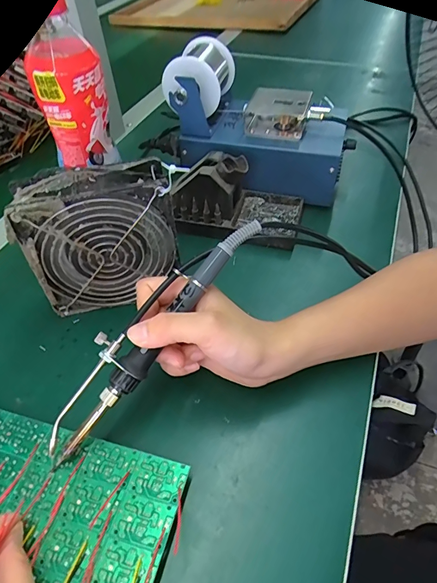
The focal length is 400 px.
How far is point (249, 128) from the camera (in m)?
0.38
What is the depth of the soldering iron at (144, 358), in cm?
26.9
